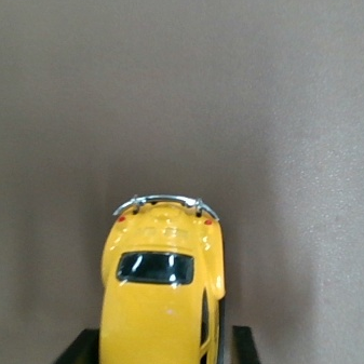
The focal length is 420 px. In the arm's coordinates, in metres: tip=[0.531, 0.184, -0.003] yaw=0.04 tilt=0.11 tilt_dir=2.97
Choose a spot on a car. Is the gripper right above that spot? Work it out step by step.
Car: at (160, 304)
Spot straight below the gripper: (166, 347)
Error right in the image ~ 0.005 m
Error up in the image ~ 0.031 m
Image right, in the arm's axes = (cos(yaw), sin(yaw)) = (cos(0.04), sin(0.04)) = (0.999, 0.040)
Image up, in the arm's axes = (-sin(yaw), cos(yaw)) = (-0.040, 0.999)
Move = error right * image right + error up * image up = 0.005 * (0.999, 0.040) + 0.031 * (-0.040, 0.999) = (0.004, 0.031) m
Goal = tip + move = (0.531, 0.184) + (0.004, 0.031) = (0.535, 0.215) m
Distance to move = sqrt(0.004**2 + 0.031**2) = 0.031 m
Lined up (within 0.02 m)? 0.031 >= 0.02, so no
